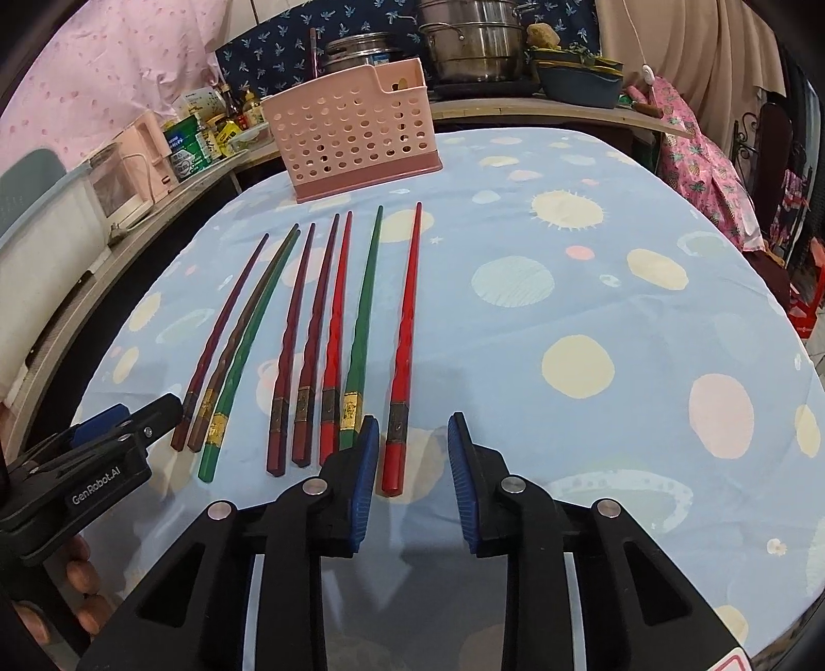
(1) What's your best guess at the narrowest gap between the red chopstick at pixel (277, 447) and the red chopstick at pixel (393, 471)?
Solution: ~5 cm
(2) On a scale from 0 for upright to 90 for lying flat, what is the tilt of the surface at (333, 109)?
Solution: ~0 degrees
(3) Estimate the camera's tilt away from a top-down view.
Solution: ~44 degrees
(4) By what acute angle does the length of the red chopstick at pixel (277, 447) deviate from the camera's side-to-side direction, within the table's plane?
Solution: ~90 degrees
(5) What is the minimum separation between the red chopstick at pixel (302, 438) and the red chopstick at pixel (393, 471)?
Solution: ~3 cm
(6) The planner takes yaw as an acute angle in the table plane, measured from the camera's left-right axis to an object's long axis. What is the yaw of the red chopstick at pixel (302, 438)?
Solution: ~87 degrees
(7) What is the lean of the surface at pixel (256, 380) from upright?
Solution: ~90 degrees
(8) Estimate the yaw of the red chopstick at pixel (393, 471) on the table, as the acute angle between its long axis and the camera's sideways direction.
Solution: ~84 degrees
